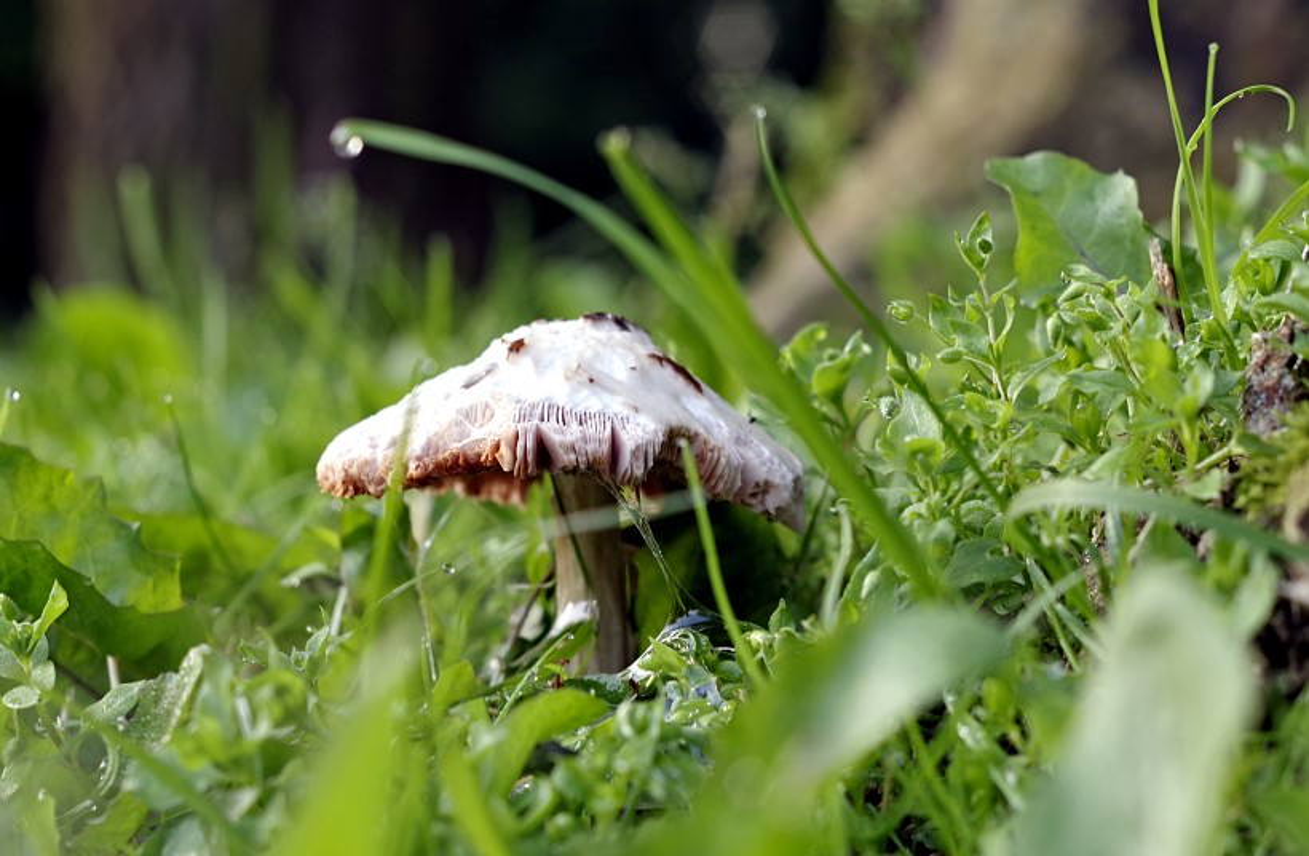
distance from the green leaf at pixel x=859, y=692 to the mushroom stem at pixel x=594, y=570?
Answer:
11.9 cm.
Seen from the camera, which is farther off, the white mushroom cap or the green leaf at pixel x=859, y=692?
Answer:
The white mushroom cap.
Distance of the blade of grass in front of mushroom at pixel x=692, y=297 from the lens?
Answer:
24.3 cm.
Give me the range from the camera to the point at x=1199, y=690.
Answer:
20.3 cm.
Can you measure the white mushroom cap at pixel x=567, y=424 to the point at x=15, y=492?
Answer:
9.8 cm.
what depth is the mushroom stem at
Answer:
32.4 cm.
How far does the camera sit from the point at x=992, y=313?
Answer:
28.8 cm.
